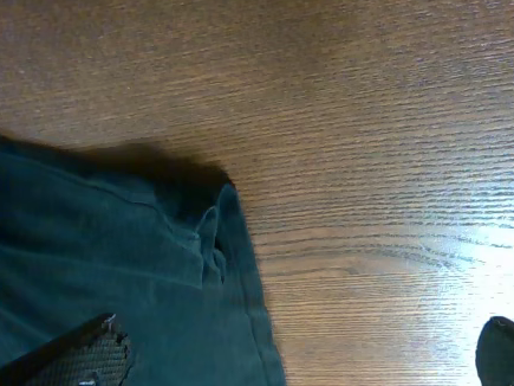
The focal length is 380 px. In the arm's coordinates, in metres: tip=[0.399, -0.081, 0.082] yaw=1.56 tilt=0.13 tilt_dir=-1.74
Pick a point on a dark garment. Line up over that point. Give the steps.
Dark garment: at (66, 242)
Spot straight below the gripper: (327, 192)
Error right in the picture ≈ -0.143 m
Error up in the picture ≈ -0.040 m
Picture right, in the arm's axes = (cos(yaw), sin(yaw)) = (cos(1.56), sin(1.56)) = (0.011, 1.000)
Picture up, in the arm's axes = (-sin(yaw), cos(yaw)) = (-1.000, 0.011)
Move = error right × picture right + error up × picture up = -0.143 × (0.011, 1.000) + (-0.040) × (-1.000, 0.011) = (0.038, -0.143) m
Target = tip + move = (0.399, -0.081) + (0.038, -0.143) = (0.437, -0.224) m
Length of the move = √(0.038² + (-0.143)²) = 0.148 m
Lined up already (within 0.02 m)? 0.148 ≥ 0.02, so no
